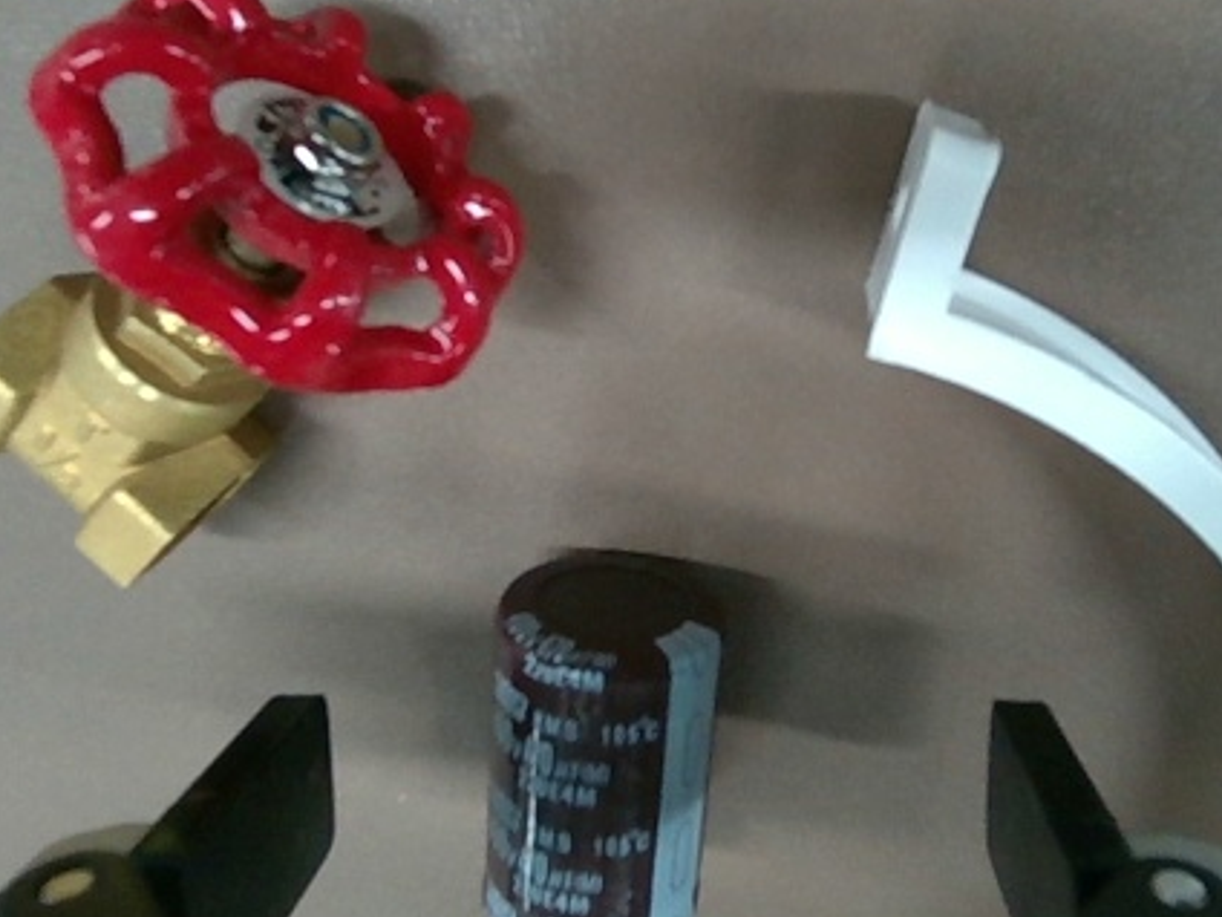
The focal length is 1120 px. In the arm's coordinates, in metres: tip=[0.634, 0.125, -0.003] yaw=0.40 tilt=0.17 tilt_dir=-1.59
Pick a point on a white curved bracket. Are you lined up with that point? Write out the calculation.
White curved bracket: at (1154, 471)
Where the gripper would land: (659, 760)
Offset right in the image ≈ 0.060 m
Offset up in the image ≈ 0.055 m
Image right, in the arm's axes = (cos(yaw), sin(yaw)) = (cos(0.40), sin(0.40)) = (0.921, 0.389)
Image up, in the arm's axes = (-sin(yaw), cos(yaw)) = (-0.389, 0.921)
Move = offset right × image right + offset up × image up = 0.060 × (0.921, 0.389) + 0.055 × (-0.389, 0.921) = (0.034, 0.074) m
Target = tip + move = (0.634, 0.125) + (0.034, 0.074) = (0.668, 0.199) m
Distance to move = √(0.034² + 0.074²) = 0.081 m
Lined up (within 0.02 m)? 0.081 ≥ 0.02, so no
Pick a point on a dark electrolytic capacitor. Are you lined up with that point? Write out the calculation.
Dark electrolytic capacitor: at (603, 759)
Where the gripper would land: (659, 760)
Offset right in the image ≈ -0.002 m
Offset up in the image ≈ 0.017 m
Image right, in the arm's axes = (cos(yaw), sin(yaw)) = (cos(0.40), sin(0.40)) = (0.921, 0.389)
Image up, in the arm's axes = (-sin(yaw), cos(yaw)) = (-0.389, 0.921)
Move = offset right × image right + offset up × image up = -0.002 × (0.921, 0.389) + 0.017 × (-0.389, 0.921) = (-0.008, 0.015) m
Target = tip + move = (0.634, 0.125) + (-0.008, 0.015) = (0.626, 0.140) m
Distance to move = √((-0.008)² + 0.015²) = 0.017 m
Lined up (within 0.02 m)? 0.017 < 0.02, so yes
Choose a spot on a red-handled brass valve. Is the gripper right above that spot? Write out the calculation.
Red-handled brass valve: at (275, 197)
Where the gripper would land: (659, 760)
Offset right in the image ≈ -0.028 m
Offset up in the image ≈ 0.088 m
Image right, in the arm's axes = (cos(yaw), sin(yaw)) = (cos(0.40), sin(0.40)) = (0.921, 0.389)
Image up, in the arm's axes = (-sin(yaw), cos(yaw)) = (-0.389, 0.921)
Move = offset right × image right + offset up × image up = -0.028 × (0.921, 0.389) + 0.088 × (-0.389, 0.921) = (-0.060, 0.070) m
Target = tip + move = (0.634, 0.125) + (-0.060, 0.070) = (0.574, 0.195) m
Distance to move = √((-0.060)² + 0.070²) = 0.092 m
Lined up (within 0.02 m)? 0.092 ≥ 0.02, so no
